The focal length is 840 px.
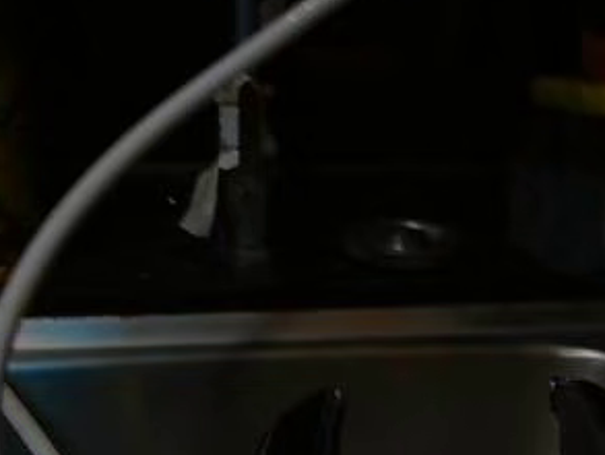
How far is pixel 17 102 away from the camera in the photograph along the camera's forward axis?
501 millimetres

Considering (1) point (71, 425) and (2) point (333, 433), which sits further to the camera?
(1) point (71, 425)

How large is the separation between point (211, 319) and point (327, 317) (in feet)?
0.231

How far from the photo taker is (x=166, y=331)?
494 mm

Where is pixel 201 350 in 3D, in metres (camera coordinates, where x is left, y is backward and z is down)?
(0.059, -0.490, 0.072)

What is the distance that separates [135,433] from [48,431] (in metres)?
0.048

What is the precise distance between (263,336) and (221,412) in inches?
2.04

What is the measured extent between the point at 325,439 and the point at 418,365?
420mm

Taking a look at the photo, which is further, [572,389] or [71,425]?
[71,425]

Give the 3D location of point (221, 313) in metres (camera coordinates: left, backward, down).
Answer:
(0.048, -0.506, 0.052)

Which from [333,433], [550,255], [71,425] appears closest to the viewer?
[333,433]

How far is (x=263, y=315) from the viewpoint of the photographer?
50.6 centimetres

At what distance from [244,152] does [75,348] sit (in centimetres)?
15.0

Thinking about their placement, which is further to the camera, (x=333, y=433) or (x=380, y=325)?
(x=380, y=325)

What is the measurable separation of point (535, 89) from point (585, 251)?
114 mm

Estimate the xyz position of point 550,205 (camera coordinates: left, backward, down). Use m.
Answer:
(-0.167, -0.542, -0.016)

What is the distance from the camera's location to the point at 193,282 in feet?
1.723

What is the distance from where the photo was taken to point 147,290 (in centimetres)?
51.8

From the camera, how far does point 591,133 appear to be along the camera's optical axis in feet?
1.699

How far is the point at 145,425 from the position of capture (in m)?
0.490

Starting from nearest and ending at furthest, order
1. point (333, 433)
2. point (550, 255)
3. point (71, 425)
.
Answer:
point (333, 433)
point (71, 425)
point (550, 255)

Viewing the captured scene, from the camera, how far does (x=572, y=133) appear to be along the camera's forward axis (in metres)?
0.523

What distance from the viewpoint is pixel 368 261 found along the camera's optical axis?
1.792ft
